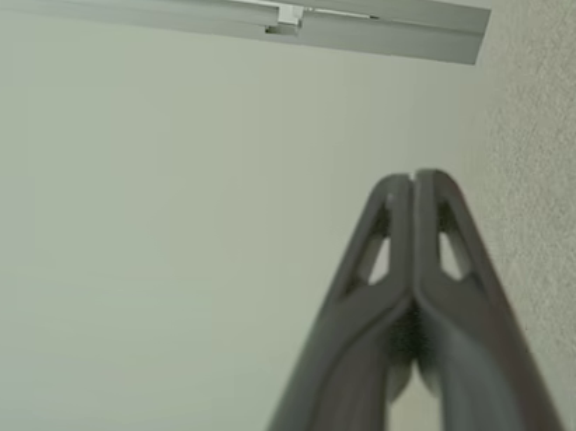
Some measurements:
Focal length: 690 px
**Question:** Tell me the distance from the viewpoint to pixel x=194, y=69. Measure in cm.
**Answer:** 77.1

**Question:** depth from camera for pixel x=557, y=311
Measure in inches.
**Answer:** 10.8

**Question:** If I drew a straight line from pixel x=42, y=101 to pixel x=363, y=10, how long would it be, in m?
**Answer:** 0.366

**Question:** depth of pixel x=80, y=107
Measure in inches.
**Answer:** 31.5

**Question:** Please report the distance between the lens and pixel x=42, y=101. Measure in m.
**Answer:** 0.793

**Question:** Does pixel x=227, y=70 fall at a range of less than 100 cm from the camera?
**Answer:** yep

